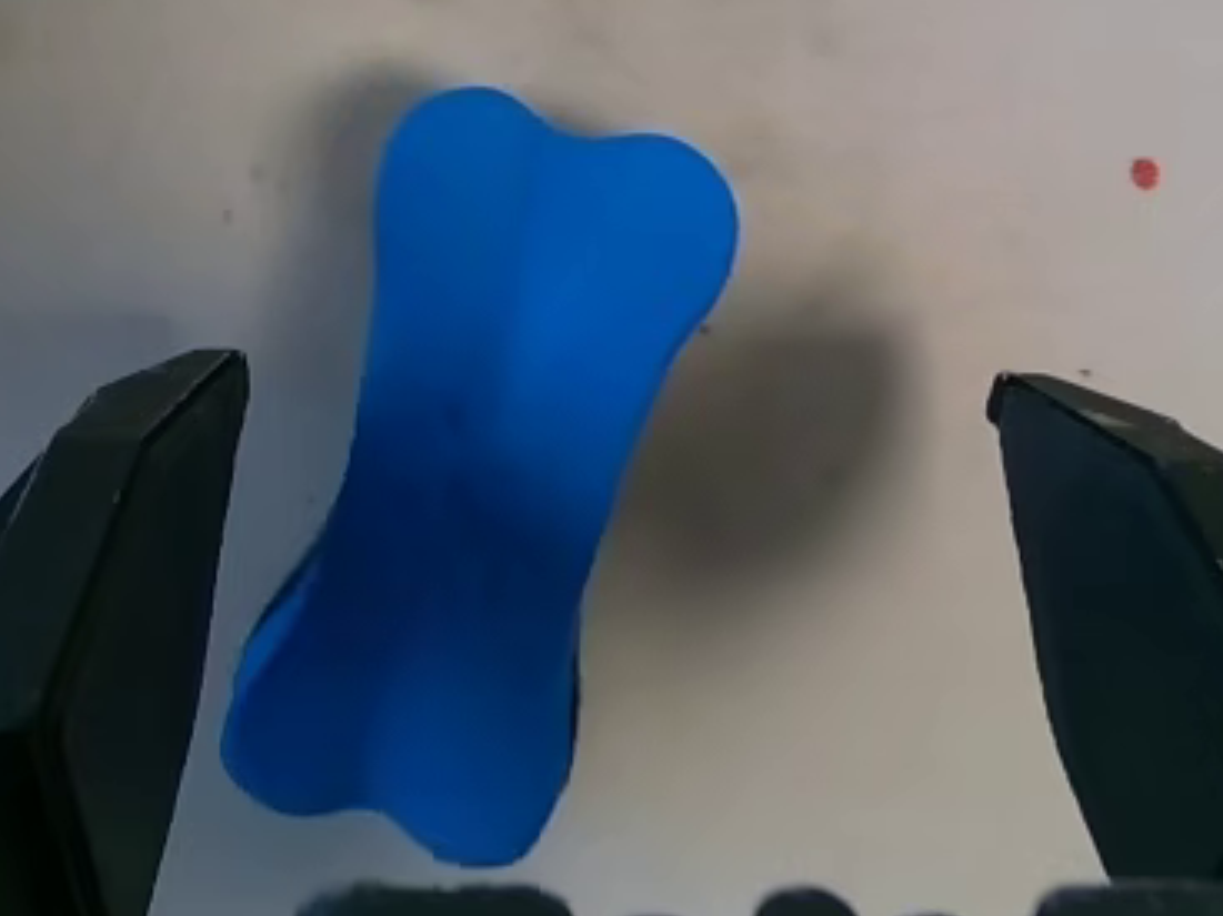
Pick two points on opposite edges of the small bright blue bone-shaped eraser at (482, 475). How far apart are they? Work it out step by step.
Real size ≈ 6.4 cm
Edge pixels: (386, 814), (579, 134)
Apparent size = √((579 - 386)² + (814 - 134)²) = 707 px
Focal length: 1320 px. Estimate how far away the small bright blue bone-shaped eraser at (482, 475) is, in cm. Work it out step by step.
Distance from the camera = focal length × real size / apparent size = 1320 × 6.4 / 707 = 11.9 cm
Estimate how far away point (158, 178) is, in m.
0.134
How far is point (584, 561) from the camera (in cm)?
11.8
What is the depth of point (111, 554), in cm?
8.4
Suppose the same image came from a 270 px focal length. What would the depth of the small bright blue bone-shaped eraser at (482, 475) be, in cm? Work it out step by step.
Distance from the camera = focal length × real size / apparent size = 270 × 6.4 / 707 = 2.4 cm
